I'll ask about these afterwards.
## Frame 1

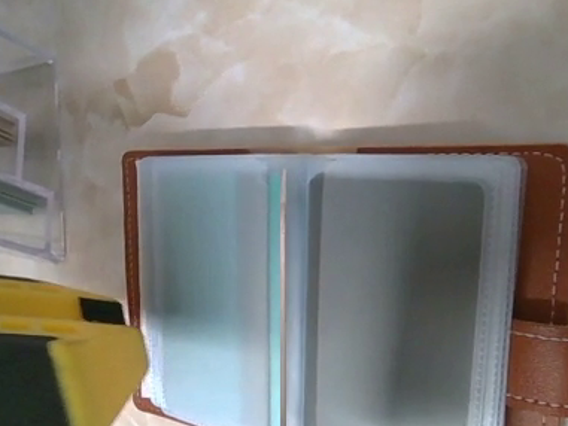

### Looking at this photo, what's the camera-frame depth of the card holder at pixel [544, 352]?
13.4 cm

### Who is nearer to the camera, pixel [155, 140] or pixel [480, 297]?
pixel [480, 297]

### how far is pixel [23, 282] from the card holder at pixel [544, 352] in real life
17.6 cm

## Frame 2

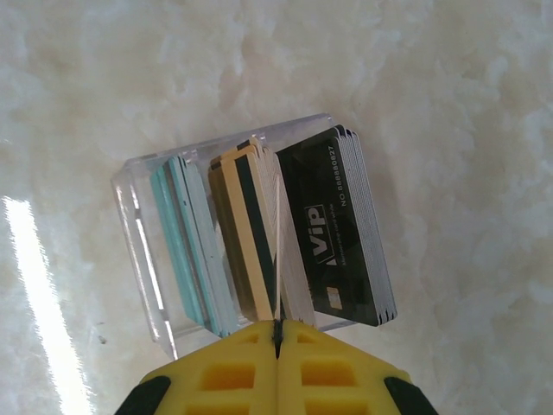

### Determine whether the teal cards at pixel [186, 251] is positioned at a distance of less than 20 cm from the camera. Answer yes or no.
yes

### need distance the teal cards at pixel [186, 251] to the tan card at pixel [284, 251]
5.1 cm

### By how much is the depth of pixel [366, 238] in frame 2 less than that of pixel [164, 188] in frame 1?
6.3 cm

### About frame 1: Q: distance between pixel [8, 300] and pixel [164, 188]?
6.5 cm

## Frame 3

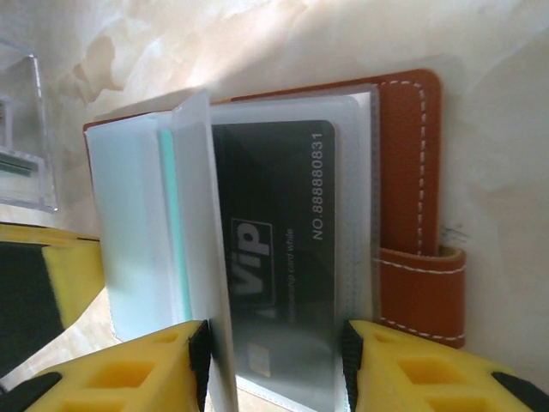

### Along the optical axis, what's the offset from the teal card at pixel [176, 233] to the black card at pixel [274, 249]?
-2.3 cm

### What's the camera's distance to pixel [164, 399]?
6.2 cm

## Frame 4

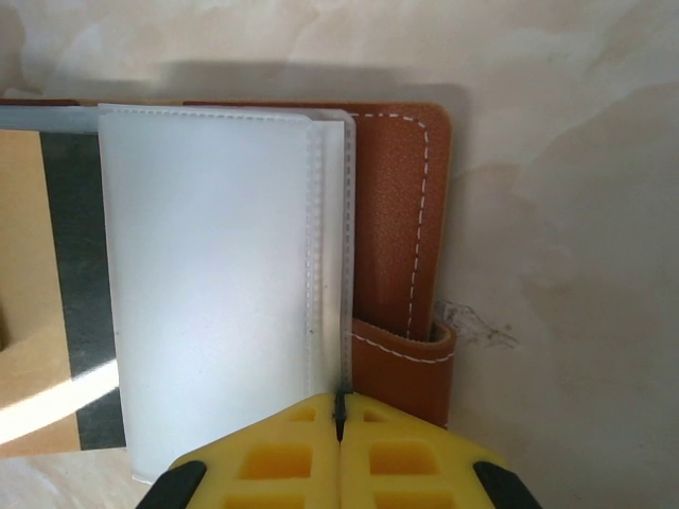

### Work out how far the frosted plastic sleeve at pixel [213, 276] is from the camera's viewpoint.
8.4 cm

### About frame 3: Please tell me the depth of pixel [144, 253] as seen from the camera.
13.3 cm

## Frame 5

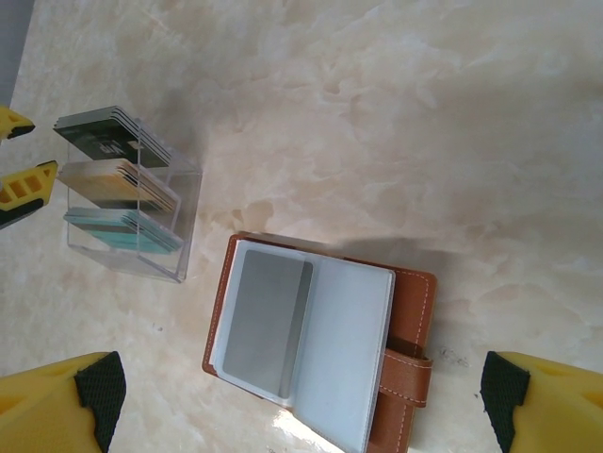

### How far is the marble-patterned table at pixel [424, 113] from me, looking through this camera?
22.3 cm

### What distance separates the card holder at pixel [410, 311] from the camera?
19.1 cm

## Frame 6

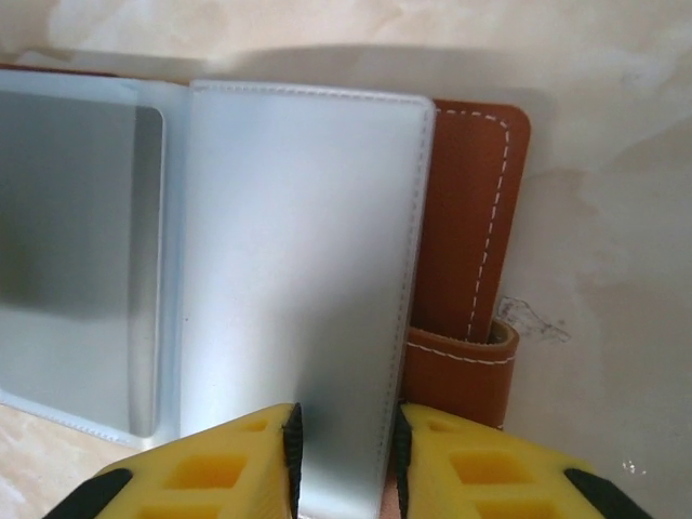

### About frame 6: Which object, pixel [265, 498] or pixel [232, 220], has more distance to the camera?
pixel [232, 220]

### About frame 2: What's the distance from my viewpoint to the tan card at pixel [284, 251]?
15.2 cm

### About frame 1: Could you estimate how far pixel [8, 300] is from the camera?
19.5 cm

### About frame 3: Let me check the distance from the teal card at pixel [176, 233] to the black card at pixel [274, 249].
4.2 cm

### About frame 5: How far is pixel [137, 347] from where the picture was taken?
32.4 cm

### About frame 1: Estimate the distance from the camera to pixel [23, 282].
21.4 cm

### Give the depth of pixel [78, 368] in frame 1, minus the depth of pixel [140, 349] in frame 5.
-16.7 cm

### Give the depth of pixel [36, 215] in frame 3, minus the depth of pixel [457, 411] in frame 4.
14.6 cm

